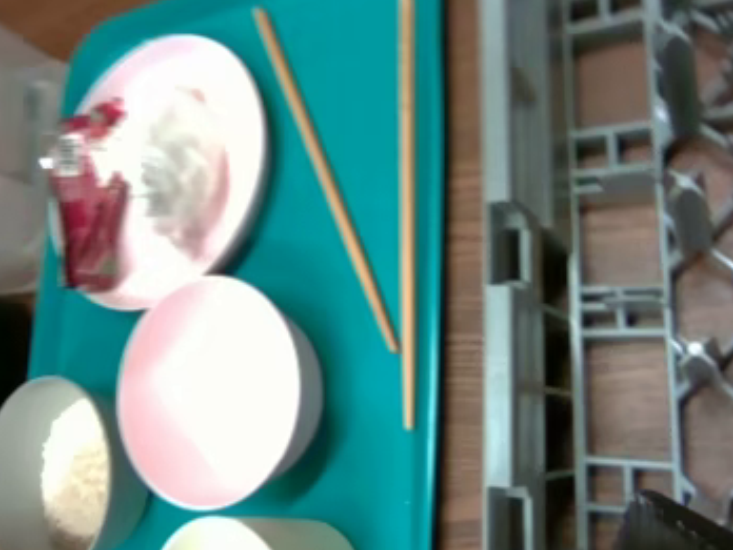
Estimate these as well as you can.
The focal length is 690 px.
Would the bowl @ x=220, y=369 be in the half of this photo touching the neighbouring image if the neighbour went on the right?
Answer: no
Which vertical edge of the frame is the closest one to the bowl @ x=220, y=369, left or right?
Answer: left
